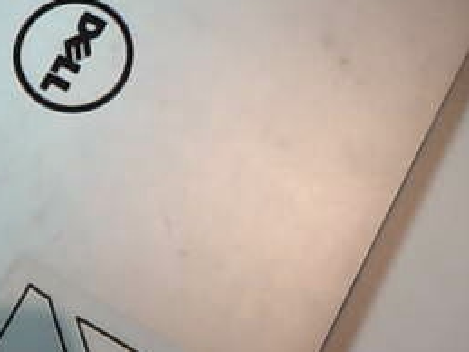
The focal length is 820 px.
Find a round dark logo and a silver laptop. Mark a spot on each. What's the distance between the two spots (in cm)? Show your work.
Round dark logo: at (75, 44), depth ≈ 27.4 cm
Silver laptop: at (75, 84), depth ≈ 27.1 cm
Difference in the image plane ≈ 1.3 cm
Depth difference = 27.4 − 27.1 = 0.3 cm
Distance = √(difference in the image plane² + depth difference²) = √(1.3² + 0.3²) = 1.3 cm
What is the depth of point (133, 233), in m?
0.26
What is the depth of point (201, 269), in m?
0.26
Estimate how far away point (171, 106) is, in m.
0.27
